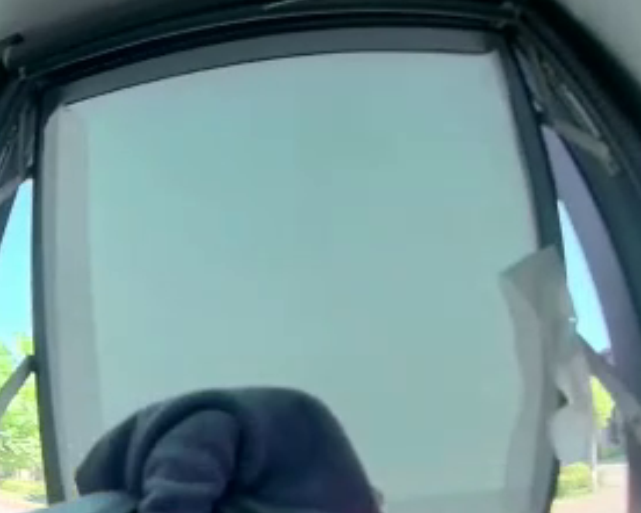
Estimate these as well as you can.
- What's the camera depth reading for the spot at pixel 303,75? Give it in centimetres.
- Somewhere near 57.3 cm.
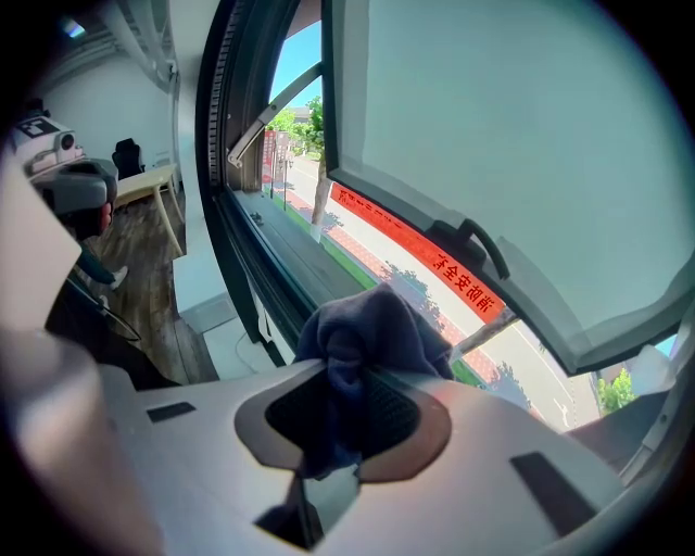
- What's the camera depth reading for the spot at pixel 356,255? Give it in centimetres.
- Somewhere near 365.7 cm.
